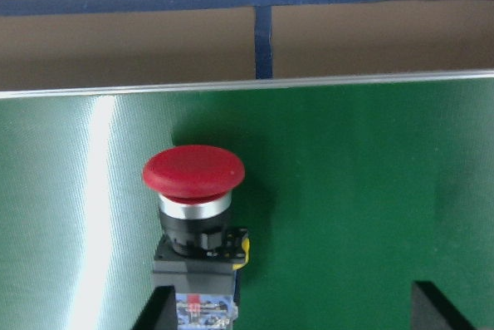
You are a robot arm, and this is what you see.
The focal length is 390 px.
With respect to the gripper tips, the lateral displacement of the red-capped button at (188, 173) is 0.040 m left.
